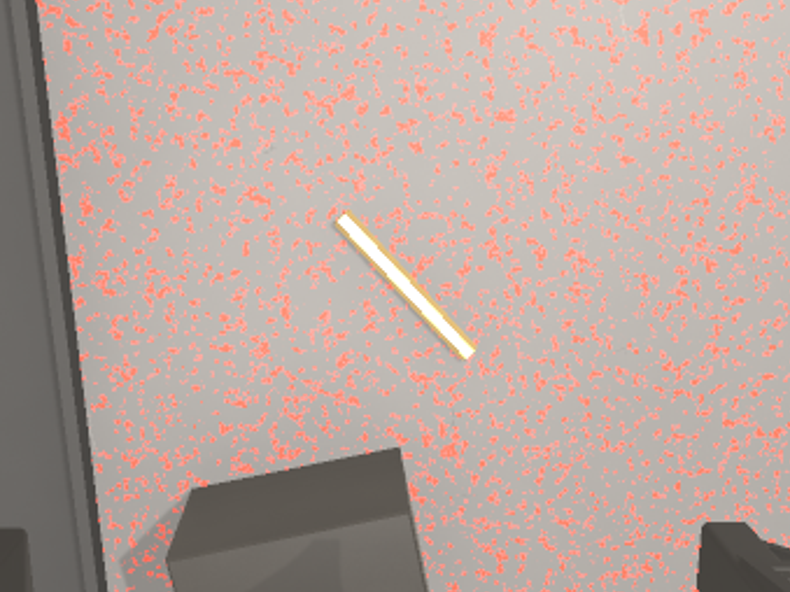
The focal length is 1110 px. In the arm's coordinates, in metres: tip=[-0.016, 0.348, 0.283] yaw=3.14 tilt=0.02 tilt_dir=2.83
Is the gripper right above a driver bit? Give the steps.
Driver bit: pixel (404, 285)
Going straight down, the gripper lands at: (352, 297)
Error right in the image ≈ 0.015 m
Error up in the image ≈ 0.004 m
Image right, in the arm's axes = (cos(yaw), sin(yaw)) = (cos(3.14), sin(3.14)) = (-1.000, 0.002)
Image up, in the arm's axes = (-sin(yaw), cos(yaw)) = (-0.002, -1.000)
Move = error right · image right + error up · image up = 0.015 · (-1.000, 0.002) + 0.004 · (-0.002, -1.000) = (-0.015, -0.004) m
Goal = tip + move = (-0.016, 0.348) + (-0.015, -0.004) = (-0.031, 0.344) m
Distance to move = √((-0.015)² + (-0.004)²) = 0.016 m
Lined up (within 0.02 m)? 0.016 < 0.02, so yes
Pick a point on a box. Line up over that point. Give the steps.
Box: pixel (304, 588)
Going straight down, the gripper lands at: (352, 297)
Error right in the image ≈ -0.015 m
Error up in the image ≈ -0.069 m
Image right, in the arm's axes = (cos(yaw), sin(yaw)) = (cos(3.14), sin(3.14)) = (-1.000, 0.002)
Image up, in the arm's axes = (-sin(yaw), cos(yaw)) = (-0.002, -1.000)
Move = error right · image right + error up · image up = -0.015 · (-1.000, 0.002) + (-0.069) · (-0.002, -1.000) = (0.015, 0.069) m
Goal = tip + move = (-0.016, 0.348) + (0.015, 0.069) = (-0.001, 0.417) m
Distance to move = √(0.015² + 0.069²) = 0.071 m
Already lined up (within 0.02 m)? 0.071 ≥ 0.02, so no
